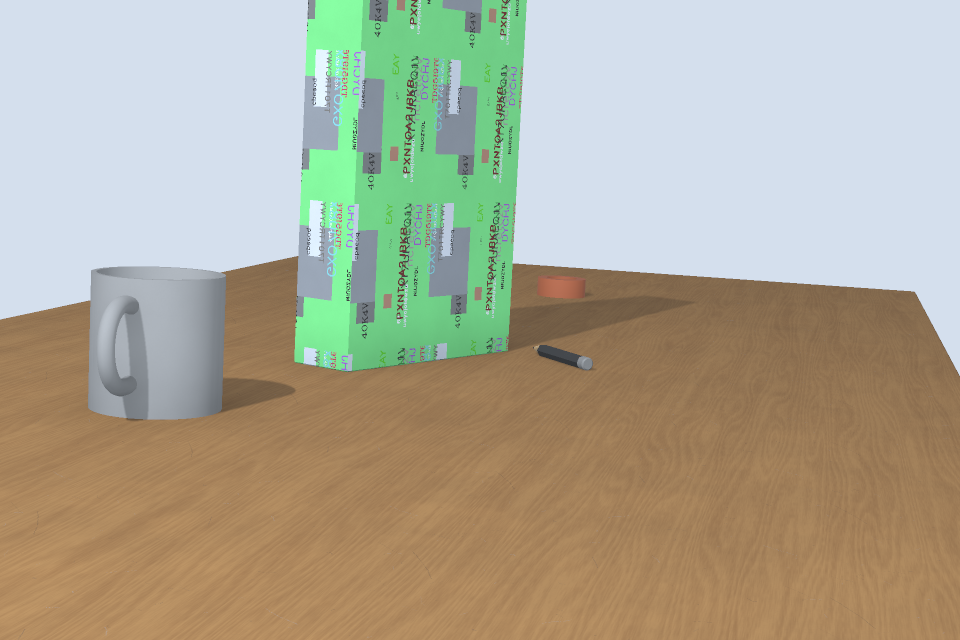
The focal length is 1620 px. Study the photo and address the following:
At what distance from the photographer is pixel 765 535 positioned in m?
0.734

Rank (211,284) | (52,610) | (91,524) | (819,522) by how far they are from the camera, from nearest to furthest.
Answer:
1. (52,610)
2. (91,524)
3. (819,522)
4. (211,284)

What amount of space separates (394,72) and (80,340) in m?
0.318

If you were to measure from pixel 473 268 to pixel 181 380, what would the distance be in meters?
0.355

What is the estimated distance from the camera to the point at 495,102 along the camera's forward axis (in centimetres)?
123.5

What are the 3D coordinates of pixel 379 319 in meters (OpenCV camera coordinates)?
(-0.072, 0.000, 1.158)

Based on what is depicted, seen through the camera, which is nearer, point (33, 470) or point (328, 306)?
point (33, 470)

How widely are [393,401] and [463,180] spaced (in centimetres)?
24.6

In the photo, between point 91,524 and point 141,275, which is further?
point 141,275

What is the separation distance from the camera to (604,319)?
153.5cm

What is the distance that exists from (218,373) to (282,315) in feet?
1.583

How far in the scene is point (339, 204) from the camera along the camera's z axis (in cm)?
113.2

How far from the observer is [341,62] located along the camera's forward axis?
44.18 inches

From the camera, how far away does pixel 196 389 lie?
3.083ft

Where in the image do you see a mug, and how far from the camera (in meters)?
(156, 342), 0.924 meters

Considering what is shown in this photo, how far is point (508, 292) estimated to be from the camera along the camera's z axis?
4.186 feet

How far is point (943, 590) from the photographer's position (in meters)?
0.658

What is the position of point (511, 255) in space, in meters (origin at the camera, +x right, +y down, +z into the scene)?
(0.025, -0.051, 1.273)
